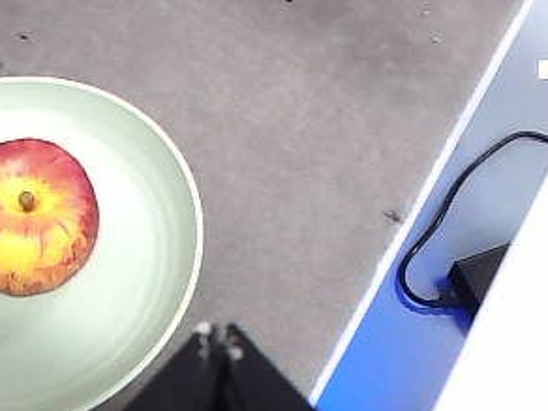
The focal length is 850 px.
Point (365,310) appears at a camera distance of 17.7 inches.
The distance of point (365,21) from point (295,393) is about 17.4 inches.
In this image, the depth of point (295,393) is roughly 4.2 inches.
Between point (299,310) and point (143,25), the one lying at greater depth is point (143,25).
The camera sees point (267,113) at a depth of 19.3 inches.
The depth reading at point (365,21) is 20.6 inches.
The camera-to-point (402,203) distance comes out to 18.3 inches.
